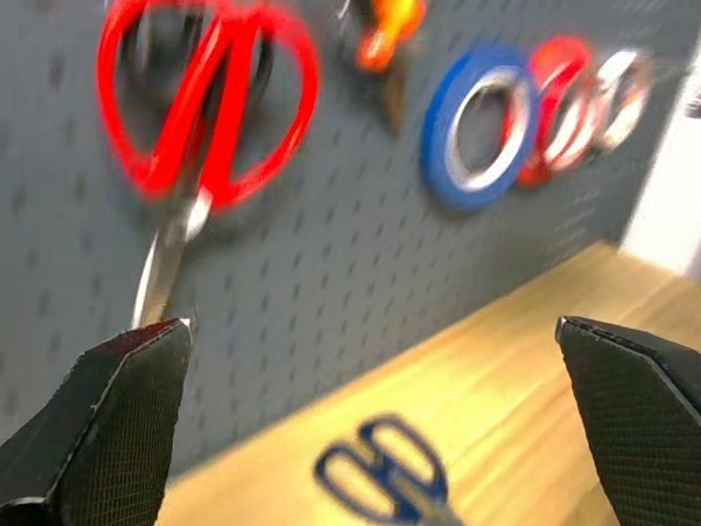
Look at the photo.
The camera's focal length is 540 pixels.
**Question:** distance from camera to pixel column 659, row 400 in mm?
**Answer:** Around 75 mm

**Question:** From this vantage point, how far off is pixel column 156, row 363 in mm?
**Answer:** Around 84 mm

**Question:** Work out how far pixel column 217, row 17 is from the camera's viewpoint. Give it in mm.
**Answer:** Around 194 mm

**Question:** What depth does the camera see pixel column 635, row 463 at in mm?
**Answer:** Around 80 mm

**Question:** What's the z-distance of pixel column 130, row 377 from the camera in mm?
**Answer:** Around 74 mm

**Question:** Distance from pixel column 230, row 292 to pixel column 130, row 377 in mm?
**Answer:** Around 230 mm

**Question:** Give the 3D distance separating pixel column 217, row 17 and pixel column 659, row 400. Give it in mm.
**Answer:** Around 184 mm

